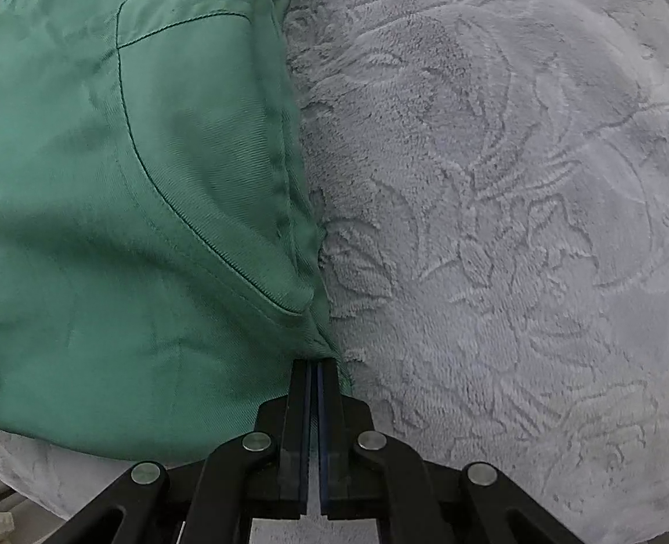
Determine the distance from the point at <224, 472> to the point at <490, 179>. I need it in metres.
approximately 0.108 metres
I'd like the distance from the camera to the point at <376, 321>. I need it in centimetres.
approximately 11.2 centimetres
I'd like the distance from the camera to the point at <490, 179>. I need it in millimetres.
approximately 102 millimetres
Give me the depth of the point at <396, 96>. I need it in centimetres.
approximately 10.6 centimetres
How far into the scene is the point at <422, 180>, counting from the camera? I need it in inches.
approximately 4.2 inches
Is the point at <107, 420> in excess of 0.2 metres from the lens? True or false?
false
